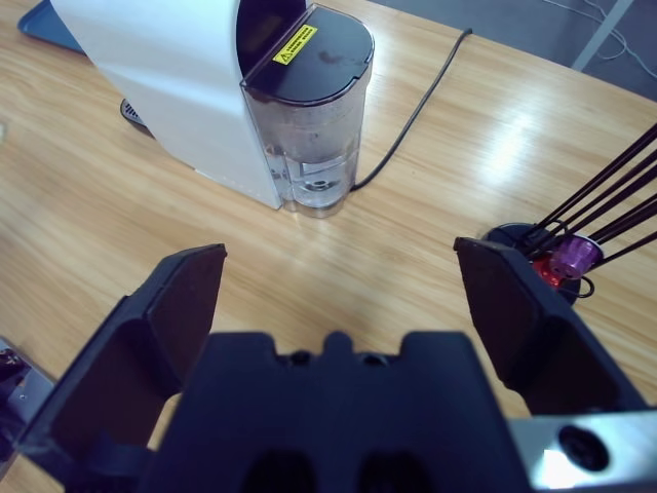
quick check: the spot at <309, 147> or the spot at <109, 299> closer to cam?
Options: the spot at <109, 299> | the spot at <309, 147>
Answer: the spot at <309, 147>
In terms of distance from the camera, does the spot at <548, 80> exceed the spot at <274, 191>?
Options: Yes | No
Answer: Yes
What's the distance to the spot at <395, 58> from the camera position?
Options: 46 cm | 71 cm
Answer: 46 cm
depth of the spot at <234, 209>
Options: 19 cm | 37 cm
Answer: 37 cm
Depth of the spot at <447, 220> from the viewer?
Options: 68 cm | 36 cm
Answer: 36 cm
How far is the spot at <109, 299> away from the spot at <548, 80>?
Options: 65 cm | 323 cm | 111 cm | 189 cm
Answer: 65 cm
